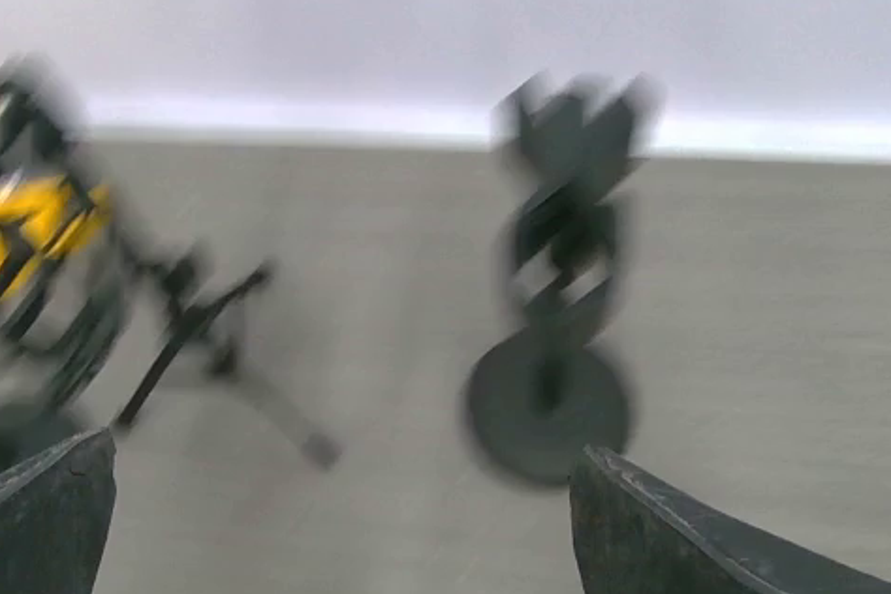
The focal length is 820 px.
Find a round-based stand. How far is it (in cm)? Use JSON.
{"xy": [540, 412], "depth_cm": 51.7}
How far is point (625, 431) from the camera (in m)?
0.508
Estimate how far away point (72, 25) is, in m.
0.638
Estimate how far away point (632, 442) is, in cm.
51.5
